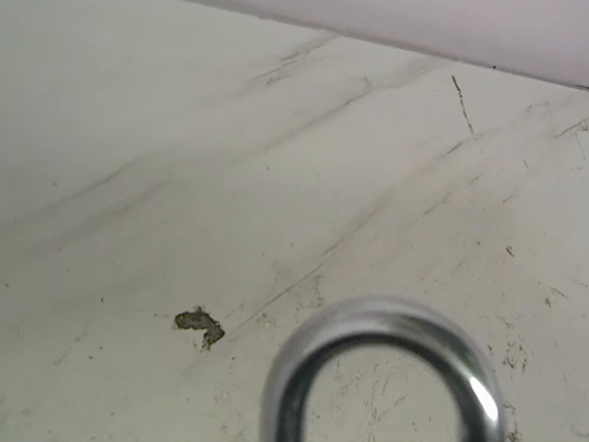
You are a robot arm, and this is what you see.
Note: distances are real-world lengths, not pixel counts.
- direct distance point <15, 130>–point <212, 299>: 0.159 m
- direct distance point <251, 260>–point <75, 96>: 0.161 m
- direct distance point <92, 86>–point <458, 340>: 0.429 m
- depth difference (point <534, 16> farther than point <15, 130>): 0.234 m
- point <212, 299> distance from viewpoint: 0.416 m
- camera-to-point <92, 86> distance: 0.461 m
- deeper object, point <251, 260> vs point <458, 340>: Point <251, 260>
